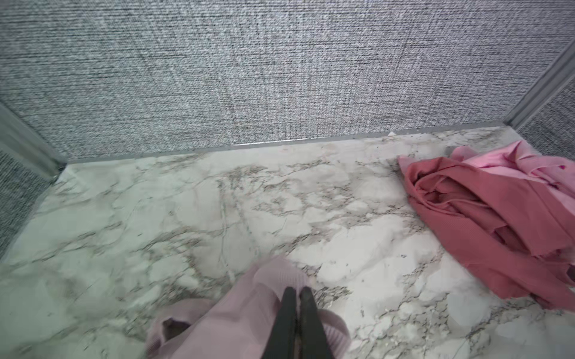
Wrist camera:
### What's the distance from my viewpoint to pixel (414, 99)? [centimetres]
The depth is 50.2cm.

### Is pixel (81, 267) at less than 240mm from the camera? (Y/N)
N

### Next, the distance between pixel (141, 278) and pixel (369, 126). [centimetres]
approx 56.8cm

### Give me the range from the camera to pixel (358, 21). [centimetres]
That's 36.3cm.

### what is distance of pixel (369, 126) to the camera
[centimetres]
It's 53.7cm away.

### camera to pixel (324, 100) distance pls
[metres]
Somewhere near 0.469m.

